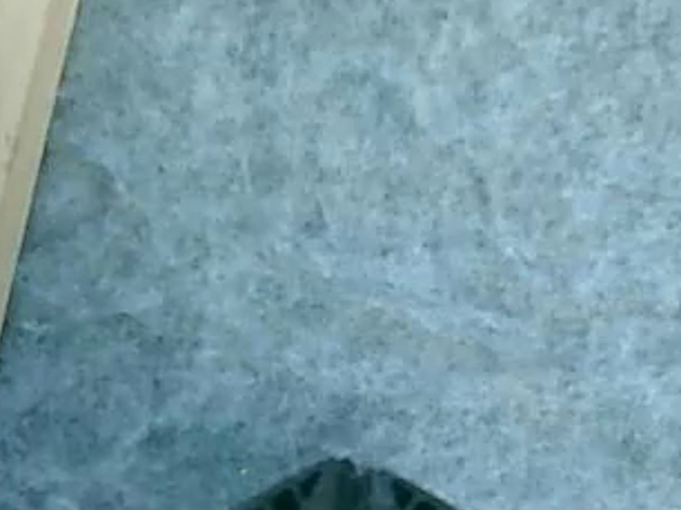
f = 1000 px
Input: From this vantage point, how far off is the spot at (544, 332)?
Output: about 142mm
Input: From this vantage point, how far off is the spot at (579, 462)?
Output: about 137mm
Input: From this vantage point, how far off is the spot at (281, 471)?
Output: about 143mm
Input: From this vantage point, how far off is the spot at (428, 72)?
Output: about 153mm
